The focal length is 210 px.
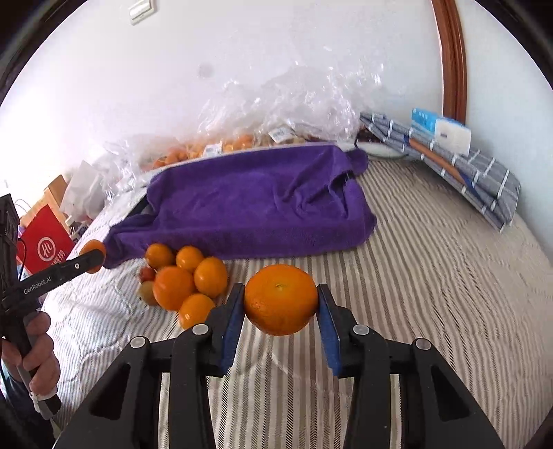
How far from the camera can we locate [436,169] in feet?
0.824

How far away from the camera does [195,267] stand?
0.648 ft

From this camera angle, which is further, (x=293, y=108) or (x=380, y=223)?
(x=293, y=108)

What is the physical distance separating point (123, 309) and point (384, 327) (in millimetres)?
271

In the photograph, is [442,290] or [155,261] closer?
[442,290]

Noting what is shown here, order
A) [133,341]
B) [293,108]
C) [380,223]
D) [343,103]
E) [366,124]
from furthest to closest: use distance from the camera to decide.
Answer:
[293,108], [366,124], [343,103], [380,223], [133,341]

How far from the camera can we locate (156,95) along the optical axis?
0.416 m

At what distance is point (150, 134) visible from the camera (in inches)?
15.95

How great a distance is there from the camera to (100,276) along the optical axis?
234 mm

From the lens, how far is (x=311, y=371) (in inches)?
5.04

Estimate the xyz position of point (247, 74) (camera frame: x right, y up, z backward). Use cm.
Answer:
(-7.8, 37.8, -39.4)

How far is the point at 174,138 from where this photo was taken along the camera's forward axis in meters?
0.492

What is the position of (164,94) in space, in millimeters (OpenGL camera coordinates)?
(-311, 378, -417)

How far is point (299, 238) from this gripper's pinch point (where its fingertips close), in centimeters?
7.6

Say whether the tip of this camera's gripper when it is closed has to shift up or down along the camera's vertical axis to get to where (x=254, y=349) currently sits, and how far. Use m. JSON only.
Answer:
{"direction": "down", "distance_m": 0.052}

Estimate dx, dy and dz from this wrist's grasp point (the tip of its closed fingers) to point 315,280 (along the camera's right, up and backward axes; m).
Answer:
(0.031, -0.005, -0.059)

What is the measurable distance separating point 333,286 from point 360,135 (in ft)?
1.065

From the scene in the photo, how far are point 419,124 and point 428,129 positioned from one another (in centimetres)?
5.7

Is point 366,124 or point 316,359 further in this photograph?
point 366,124

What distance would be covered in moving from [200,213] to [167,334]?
175 mm

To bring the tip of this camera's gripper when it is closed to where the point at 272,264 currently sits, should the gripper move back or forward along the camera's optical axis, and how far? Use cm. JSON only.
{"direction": "forward", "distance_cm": 8.2}

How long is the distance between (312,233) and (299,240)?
14 mm

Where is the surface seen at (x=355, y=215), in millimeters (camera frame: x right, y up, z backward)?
(72, 19, -197)

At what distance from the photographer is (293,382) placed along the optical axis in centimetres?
12.4

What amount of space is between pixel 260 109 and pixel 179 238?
1.186 ft

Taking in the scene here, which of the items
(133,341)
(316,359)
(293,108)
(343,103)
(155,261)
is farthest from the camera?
(293,108)

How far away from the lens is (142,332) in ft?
0.532
